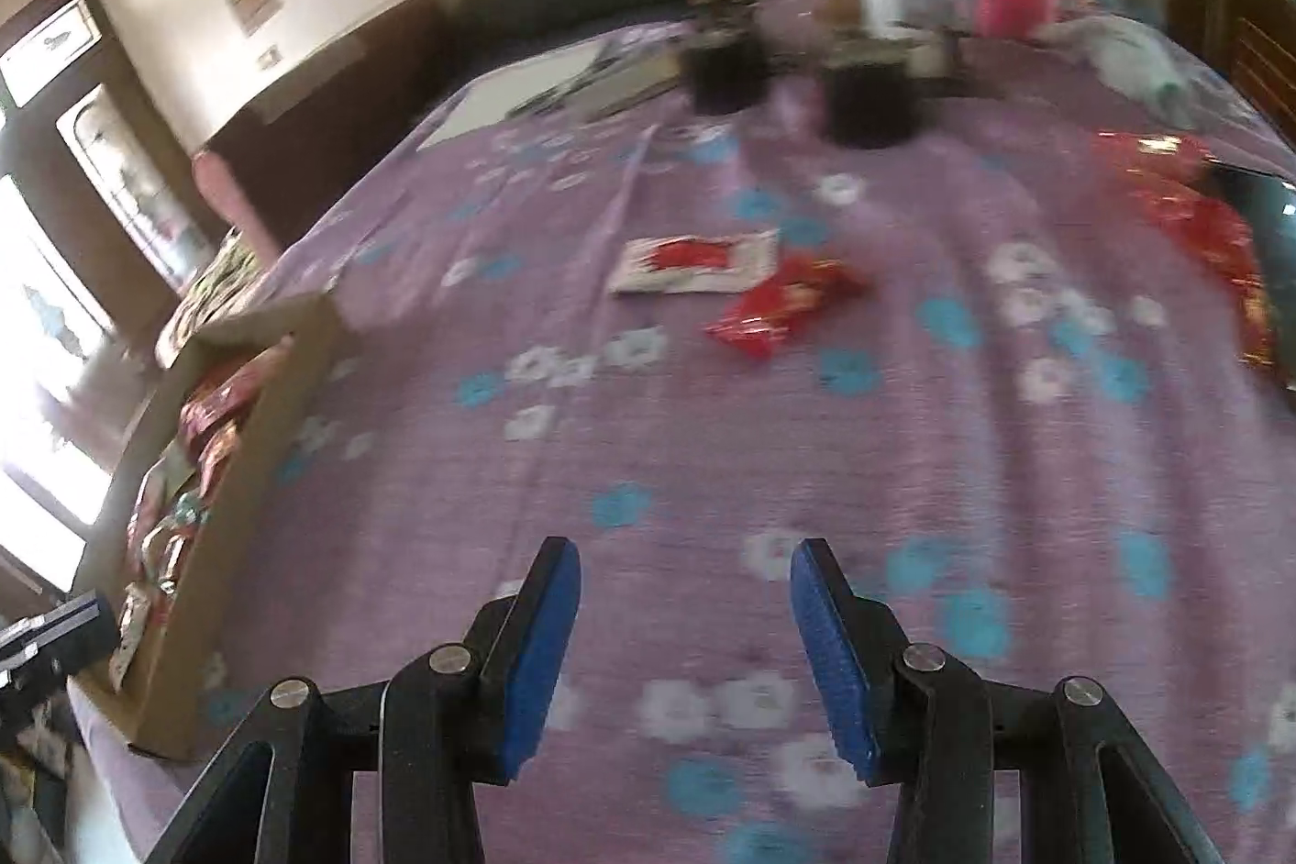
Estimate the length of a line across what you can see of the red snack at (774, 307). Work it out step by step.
Physical size ≈ 5.8 cm
Edge pixels: (724, 342), (841, 262)
Apparent size = sqrt((841 - 724)^2 + (342 - 262)^2) = 142 px
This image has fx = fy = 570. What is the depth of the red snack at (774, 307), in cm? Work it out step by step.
Distance = focal length * physical size / apparent size = 570 * 5.8 / 142 = 23.3 cm
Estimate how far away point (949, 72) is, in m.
0.31
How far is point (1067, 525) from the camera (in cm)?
14.1
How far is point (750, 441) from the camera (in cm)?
19.7
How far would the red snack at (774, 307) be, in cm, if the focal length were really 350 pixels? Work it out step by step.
Distance = focal length * physical size / apparent size = 350 * 5.8 / 142 = 14.3 cm
